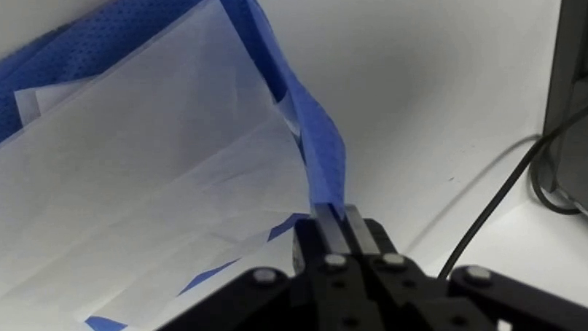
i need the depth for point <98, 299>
About 0.349 meters

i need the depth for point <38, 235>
About 0.283 meters

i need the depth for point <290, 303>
About 0.119 meters

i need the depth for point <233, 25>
About 0.249 meters

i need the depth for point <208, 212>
About 0.331 meters

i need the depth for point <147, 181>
About 0.290 meters

